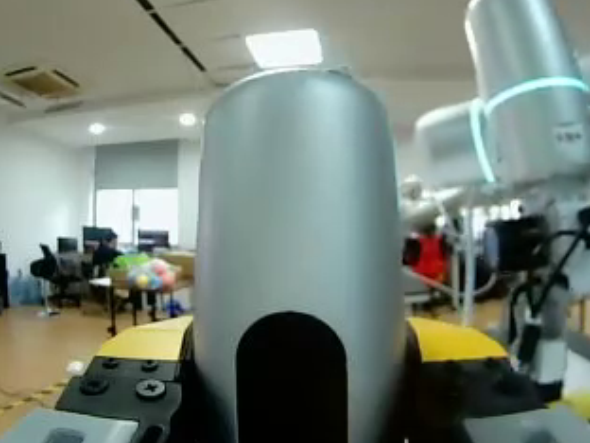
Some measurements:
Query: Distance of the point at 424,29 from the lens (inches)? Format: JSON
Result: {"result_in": 116.3}
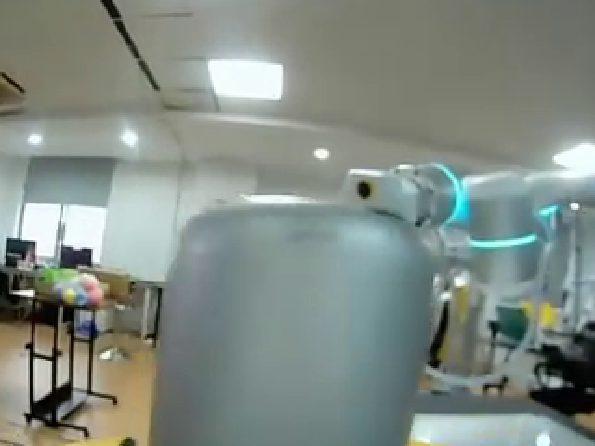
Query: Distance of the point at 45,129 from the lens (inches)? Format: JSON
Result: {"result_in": 155.2}
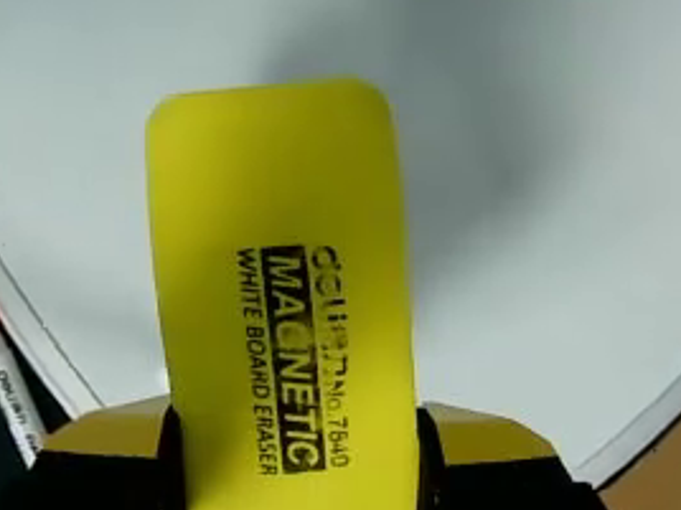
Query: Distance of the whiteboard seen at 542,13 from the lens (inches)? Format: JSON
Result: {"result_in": 7.1}
